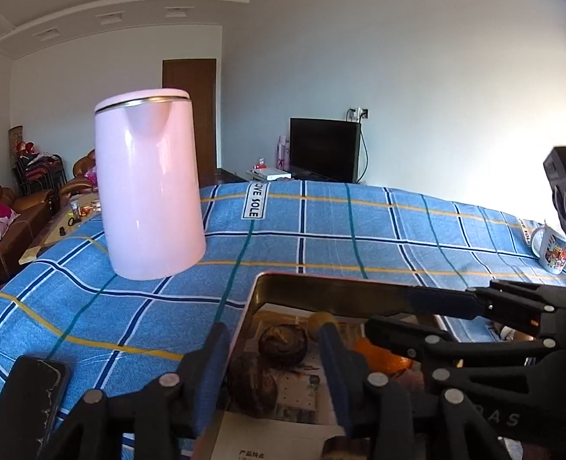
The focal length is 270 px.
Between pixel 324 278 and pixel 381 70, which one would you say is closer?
pixel 324 278

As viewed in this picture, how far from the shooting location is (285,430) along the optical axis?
130 mm

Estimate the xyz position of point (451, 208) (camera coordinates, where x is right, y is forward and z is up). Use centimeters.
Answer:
(33.0, 44.2, 5.2)

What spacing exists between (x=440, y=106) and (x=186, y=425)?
5.226ft

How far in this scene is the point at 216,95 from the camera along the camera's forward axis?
3.888 meters

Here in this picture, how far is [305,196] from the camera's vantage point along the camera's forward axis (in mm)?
439

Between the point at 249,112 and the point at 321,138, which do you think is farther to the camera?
the point at 249,112

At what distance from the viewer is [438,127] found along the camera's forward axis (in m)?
1.196

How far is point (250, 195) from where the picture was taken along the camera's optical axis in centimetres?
43.7

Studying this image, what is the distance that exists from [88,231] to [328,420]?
39.9cm

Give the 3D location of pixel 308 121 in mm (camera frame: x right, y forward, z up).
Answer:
(195, 1895, 833)

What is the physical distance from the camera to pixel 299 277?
0.724ft

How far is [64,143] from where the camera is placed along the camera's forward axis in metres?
2.717

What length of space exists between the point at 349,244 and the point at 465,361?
295 mm

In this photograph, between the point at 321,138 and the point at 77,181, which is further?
the point at 77,181

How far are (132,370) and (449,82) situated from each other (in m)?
1.629

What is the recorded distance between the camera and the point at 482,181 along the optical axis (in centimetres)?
103.5
